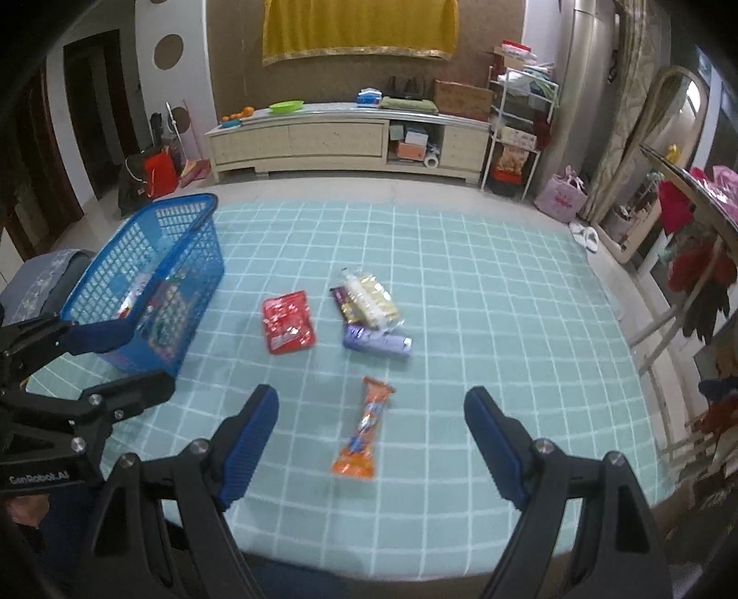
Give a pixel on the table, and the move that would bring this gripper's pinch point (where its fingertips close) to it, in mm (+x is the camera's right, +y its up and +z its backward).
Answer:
[508, 286], offset (211, 77, -276)

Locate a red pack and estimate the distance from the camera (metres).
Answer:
(288, 321), 0.345 metres

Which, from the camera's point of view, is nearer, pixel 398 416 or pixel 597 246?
pixel 398 416

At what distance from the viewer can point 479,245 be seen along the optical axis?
462mm

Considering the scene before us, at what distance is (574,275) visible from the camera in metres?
0.43

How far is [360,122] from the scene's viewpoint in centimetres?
122.7

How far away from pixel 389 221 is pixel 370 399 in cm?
33.0

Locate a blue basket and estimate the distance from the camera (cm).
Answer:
[152, 240], 34.3 cm

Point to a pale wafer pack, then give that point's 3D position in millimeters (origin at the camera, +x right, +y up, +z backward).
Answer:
[371,300], at (0, 15, -358)

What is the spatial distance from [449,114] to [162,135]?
1.89 metres

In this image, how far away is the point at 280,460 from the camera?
247 mm

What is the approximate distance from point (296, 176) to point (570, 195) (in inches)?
61.96

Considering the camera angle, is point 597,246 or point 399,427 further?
point 597,246

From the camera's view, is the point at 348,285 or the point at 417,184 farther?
the point at 417,184

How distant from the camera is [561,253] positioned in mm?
471

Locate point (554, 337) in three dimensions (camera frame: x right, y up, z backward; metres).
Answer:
(0.263, -0.037, -0.347)

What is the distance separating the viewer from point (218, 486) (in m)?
0.06

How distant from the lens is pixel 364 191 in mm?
1366

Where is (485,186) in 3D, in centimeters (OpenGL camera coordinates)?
(67.1, 74.8, -146.8)

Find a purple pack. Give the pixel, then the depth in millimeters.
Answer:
(376,342), 321 millimeters

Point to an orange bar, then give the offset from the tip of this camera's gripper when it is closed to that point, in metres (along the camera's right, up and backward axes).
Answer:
[366, 426], offset (-0.007, -0.072, -0.125)

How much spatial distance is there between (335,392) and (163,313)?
209 millimetres

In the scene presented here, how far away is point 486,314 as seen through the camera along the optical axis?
37.0 cm
